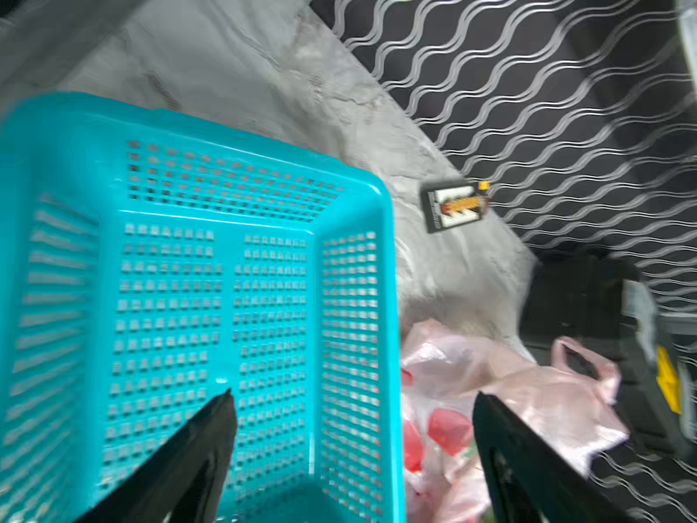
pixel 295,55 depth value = 36.2 cm
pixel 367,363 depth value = 28.8 cm
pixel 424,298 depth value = 45.4 cm
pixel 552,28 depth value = 33.3 cm
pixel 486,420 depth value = 9.0 cm
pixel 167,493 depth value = 6.8 cm
